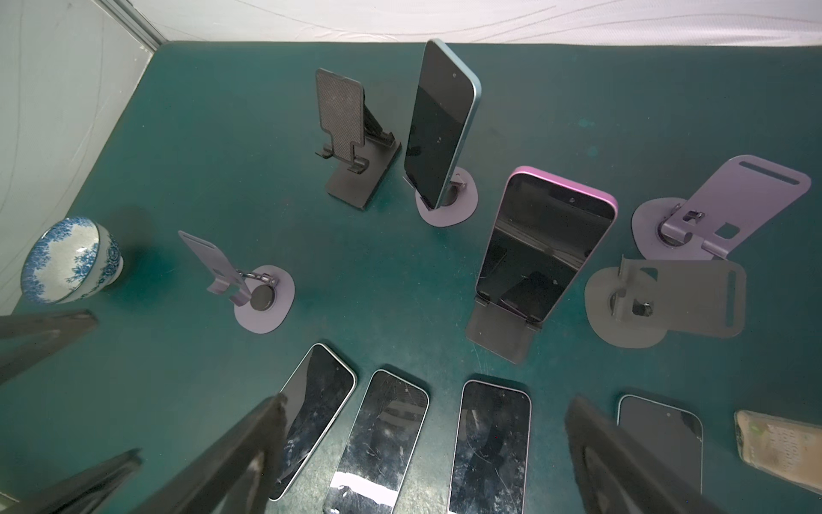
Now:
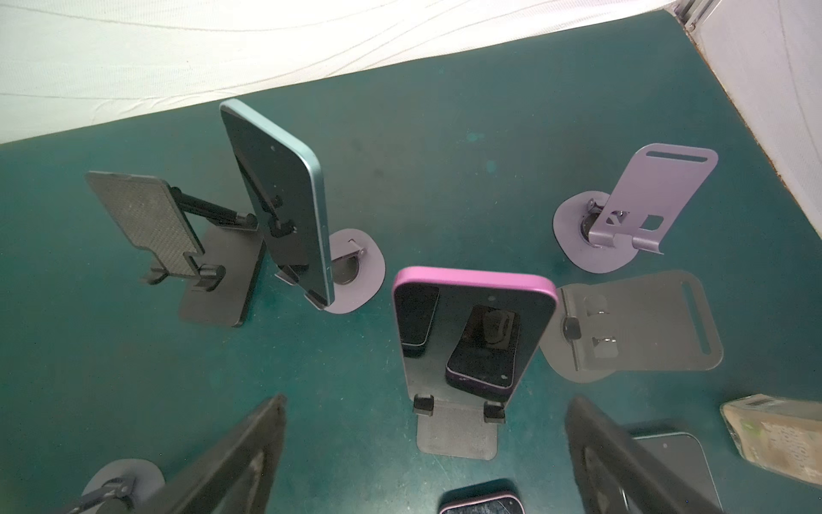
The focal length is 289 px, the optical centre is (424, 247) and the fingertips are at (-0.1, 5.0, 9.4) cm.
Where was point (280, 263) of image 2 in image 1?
[407, 171]
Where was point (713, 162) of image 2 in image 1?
[804, 187]
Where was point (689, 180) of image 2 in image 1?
[774, 199]
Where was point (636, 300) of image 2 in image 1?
[684, 277]
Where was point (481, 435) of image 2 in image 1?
[515, 345]
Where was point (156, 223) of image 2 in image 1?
[344, 115]
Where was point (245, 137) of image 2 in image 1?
[435, 64]
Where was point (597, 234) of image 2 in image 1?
[670, 227]
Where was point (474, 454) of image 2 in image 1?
[505, 356]
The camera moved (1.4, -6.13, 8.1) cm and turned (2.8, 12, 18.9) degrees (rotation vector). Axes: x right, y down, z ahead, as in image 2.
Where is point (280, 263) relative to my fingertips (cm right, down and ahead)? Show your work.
Match in image 1: (407, 171)
Lens distortion: small, but non-square pixels can throw off triangulation
Depth ~ 25.0 cm
Right of the camera ~ -12.6 cm
Down from the camera ~ 1.3 cm
From the fingertips = (right, down, depth) - fingertips = (-12.6, 1.3, 25.0) - (-0.1, 5.0, 9.4) = (-12.5, -3.7, 15.6) cm
Between the fingers? no
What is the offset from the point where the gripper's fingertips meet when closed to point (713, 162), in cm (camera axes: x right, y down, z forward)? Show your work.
Match in image 1: (804, 187)
Lens distortion: small
Without the rotation = (804, 187) rotated by (-2.8, -12, -18.9) degrees = (643, 125)
Parallax in x = 643 - 713 = -70 px
Pixels from centre = 643 - 424 = 219 px
Depth = (focal length * move right - pixels from centre * move ahead) / parallax = (289 * 1.4 - 219 * 8.1) / (-70) = (404.6 - 1773.9) / (-70) = -1369.3 / (-70) = 19.6 cm
Right of the camera ~ 19.6 cm
Down from the camera ~ -5.5 cm
From the fingertips = (right, down, depth) - fingertips = (19.6, -5.5, 19.6) - (-0.1, 5.0, 9.4) = (19.7, -10.5, 10.2) cm
Between the fingers? no
